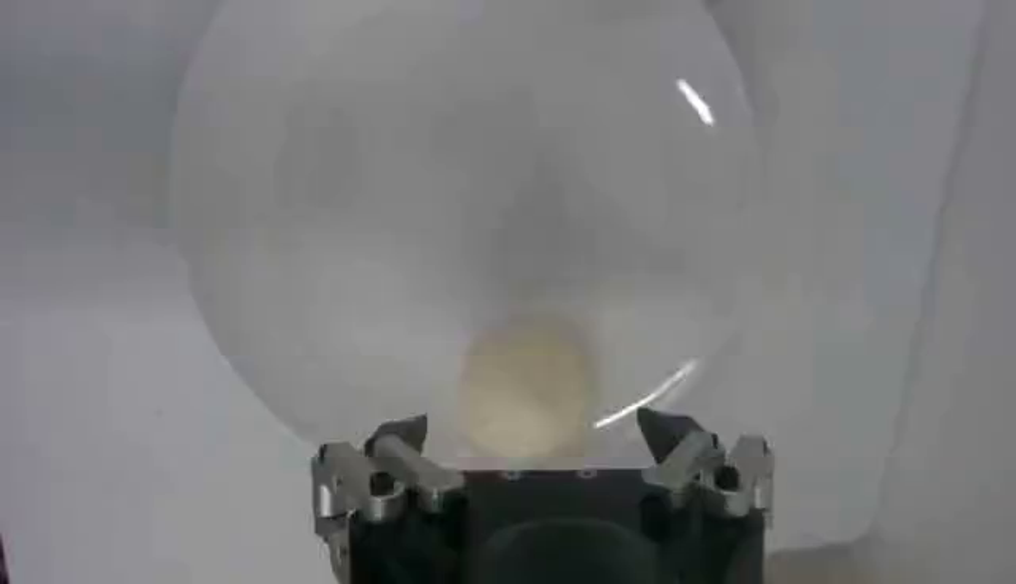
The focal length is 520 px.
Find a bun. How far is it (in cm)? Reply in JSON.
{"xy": [529, 389], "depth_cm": 31.8}
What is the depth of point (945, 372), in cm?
35.9
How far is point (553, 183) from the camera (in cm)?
29.7
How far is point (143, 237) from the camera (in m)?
0.261
